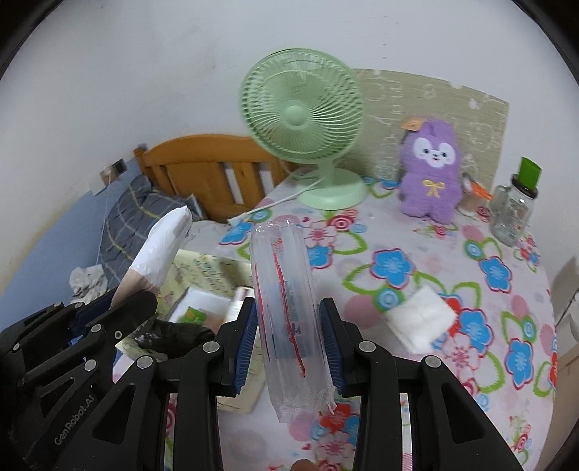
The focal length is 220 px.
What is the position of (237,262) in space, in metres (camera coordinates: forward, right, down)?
(0.249, -0.057, 0.017)

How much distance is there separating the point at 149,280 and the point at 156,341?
0.146m

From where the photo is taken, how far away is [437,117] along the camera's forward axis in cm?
34.6

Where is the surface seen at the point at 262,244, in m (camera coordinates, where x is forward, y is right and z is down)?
(0.118, -0.014, -0.002)

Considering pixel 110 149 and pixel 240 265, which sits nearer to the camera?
pixel 240 265

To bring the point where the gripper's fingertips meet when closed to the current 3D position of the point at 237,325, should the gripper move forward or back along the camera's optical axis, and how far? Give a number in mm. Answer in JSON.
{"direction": "back", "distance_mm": 38}

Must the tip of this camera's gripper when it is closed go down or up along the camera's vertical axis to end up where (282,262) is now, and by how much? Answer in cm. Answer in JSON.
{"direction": "up", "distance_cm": 3.0}

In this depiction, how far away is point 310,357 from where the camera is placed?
3.75 inches

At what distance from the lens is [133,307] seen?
0.105m

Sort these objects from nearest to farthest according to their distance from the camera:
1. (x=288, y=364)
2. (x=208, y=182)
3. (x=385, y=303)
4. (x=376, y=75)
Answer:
(x=288, y=364) < (x=385, y=303) < (x=376, y=75) < (x=208, y=182)

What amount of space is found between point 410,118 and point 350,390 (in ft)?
1.747

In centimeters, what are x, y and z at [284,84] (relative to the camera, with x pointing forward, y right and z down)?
(27.2, -0.6, -24.8)

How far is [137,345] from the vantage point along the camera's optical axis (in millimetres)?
205

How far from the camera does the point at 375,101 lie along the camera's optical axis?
0.400 meters

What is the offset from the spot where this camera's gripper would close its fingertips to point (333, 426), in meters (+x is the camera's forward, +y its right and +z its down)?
(0.055, 0.049, 0.159)

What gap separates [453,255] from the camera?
319 millimetres

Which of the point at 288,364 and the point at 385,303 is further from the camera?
the point at 385,303

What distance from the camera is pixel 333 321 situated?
9.4 centimetres

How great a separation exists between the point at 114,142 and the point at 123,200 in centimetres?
35.9

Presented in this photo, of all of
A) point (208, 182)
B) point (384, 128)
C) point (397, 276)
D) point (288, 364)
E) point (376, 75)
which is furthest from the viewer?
point (208, 182)

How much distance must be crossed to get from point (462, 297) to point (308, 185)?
0.391 m

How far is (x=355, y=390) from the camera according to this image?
0.064 m

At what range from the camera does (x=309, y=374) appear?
9.4 cm

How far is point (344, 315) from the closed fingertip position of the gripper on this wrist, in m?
0.182

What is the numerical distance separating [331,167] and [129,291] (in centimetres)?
44.5

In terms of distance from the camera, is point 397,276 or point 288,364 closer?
point 288,364

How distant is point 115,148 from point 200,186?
647mm
